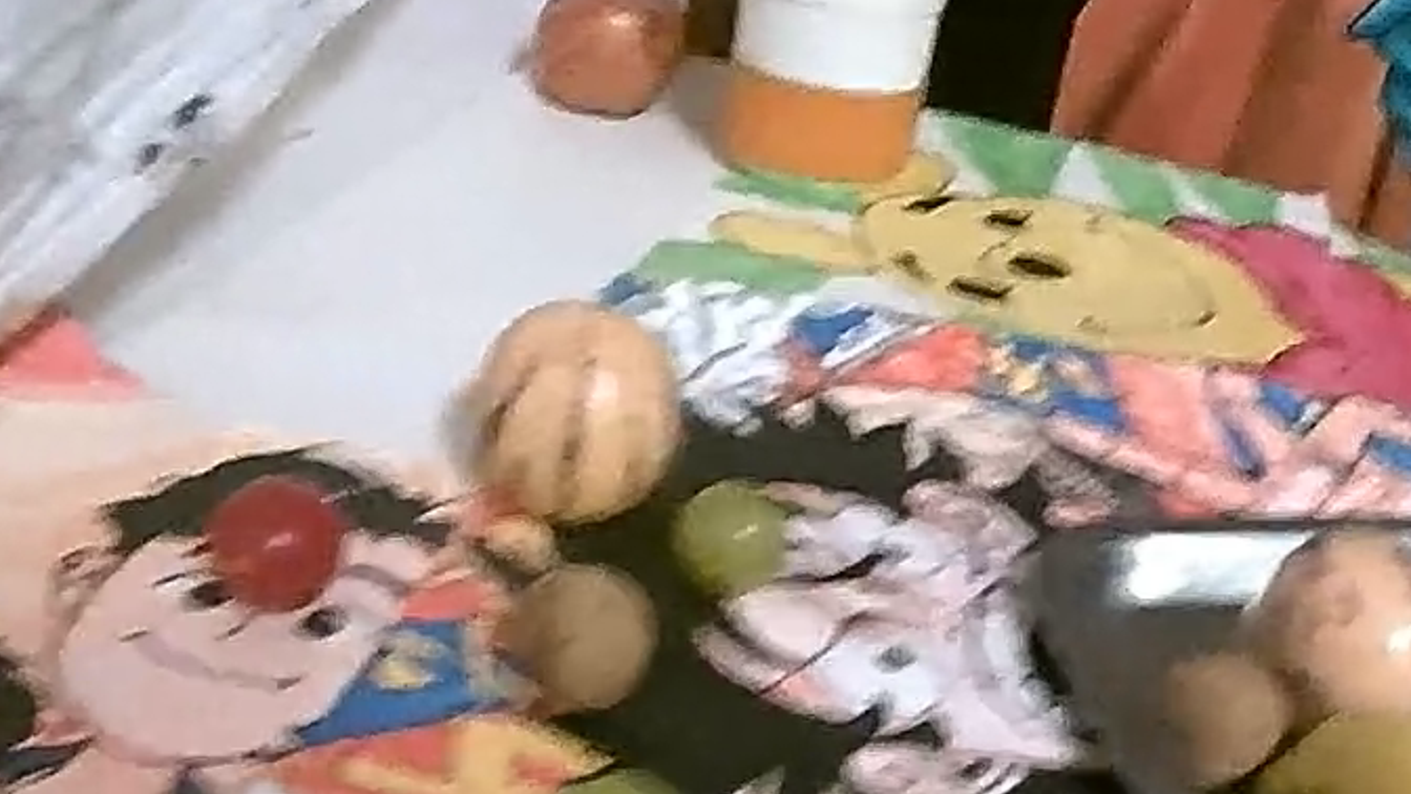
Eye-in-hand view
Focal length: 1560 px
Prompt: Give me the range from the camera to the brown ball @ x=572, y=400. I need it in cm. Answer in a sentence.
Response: The z-distance from the camera to the brown ball @ x=572, y=400 is 35.5 cm.

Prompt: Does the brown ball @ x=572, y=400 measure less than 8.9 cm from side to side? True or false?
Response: True

